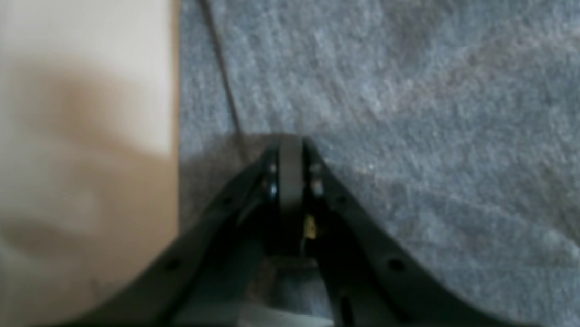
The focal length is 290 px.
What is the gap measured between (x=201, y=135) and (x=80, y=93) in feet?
0.189

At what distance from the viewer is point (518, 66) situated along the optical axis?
4.56 inches

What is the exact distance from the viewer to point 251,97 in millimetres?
130

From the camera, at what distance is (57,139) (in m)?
0.136

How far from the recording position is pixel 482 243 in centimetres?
12.4

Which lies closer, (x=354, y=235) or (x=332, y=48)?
(x=354, y=235)

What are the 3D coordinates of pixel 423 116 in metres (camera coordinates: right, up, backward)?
(0.057, 0.020, -0.122)

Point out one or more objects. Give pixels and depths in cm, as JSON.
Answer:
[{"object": "t-shirt", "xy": [419, 111], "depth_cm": 12.2}]

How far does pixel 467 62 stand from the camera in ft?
0.394

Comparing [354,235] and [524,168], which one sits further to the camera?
[524,168]

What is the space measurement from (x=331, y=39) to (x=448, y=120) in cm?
6.1

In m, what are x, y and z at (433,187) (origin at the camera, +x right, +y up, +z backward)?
(0.062, -0.011, -0.124)

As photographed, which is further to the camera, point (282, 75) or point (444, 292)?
point (282, 75)

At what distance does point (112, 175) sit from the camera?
135mm

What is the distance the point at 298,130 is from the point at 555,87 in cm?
10.4

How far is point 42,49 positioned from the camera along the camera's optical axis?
12.7 cm

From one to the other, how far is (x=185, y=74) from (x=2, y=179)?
4.50 inches

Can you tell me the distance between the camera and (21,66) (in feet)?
0.424
